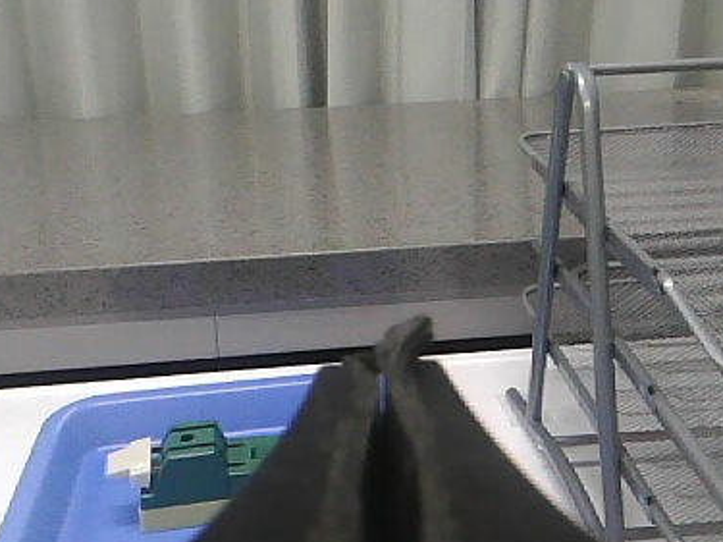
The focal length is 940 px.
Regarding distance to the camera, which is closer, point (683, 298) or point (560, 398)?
point (683, 298)

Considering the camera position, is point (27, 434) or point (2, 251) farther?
point (2, 251)

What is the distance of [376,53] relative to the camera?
132.9cm

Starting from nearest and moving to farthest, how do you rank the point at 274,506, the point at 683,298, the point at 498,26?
the point at 274,506
the point at 683,298
the point at 498,26

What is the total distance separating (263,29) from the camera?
1.288 metres

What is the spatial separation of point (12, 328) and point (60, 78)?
2.138 ft

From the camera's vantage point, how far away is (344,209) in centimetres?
85.4

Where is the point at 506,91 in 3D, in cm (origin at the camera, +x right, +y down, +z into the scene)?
(20.6, -25.6, 133.0)

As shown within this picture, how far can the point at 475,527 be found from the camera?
7.9cm

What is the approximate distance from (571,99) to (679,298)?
144 millimetres

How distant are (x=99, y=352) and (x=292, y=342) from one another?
0.505 feet

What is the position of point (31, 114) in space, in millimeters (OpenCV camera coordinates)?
(-469, -223, 1346)

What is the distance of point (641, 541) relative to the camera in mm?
527

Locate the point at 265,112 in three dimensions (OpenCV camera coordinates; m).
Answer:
(-0.133, -0.219, 1.296)

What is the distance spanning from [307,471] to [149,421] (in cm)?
59.5

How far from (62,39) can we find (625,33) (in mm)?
788

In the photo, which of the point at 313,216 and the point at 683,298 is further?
the point at 313,216

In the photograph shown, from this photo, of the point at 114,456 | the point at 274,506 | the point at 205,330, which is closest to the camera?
the point at 274,506

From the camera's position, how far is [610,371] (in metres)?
0.476

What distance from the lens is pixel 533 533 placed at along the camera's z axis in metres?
0.078

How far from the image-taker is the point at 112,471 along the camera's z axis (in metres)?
0.568

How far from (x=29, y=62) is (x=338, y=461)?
1343mm

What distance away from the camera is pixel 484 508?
0.083 meters
